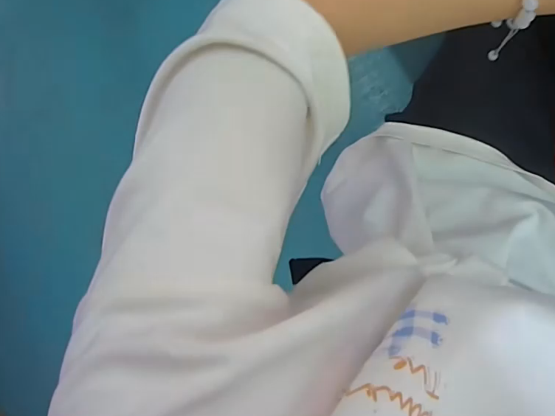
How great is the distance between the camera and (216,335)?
125 millimetres

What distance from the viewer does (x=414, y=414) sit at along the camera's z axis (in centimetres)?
14.3

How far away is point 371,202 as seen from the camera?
395mm

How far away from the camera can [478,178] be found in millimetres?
366
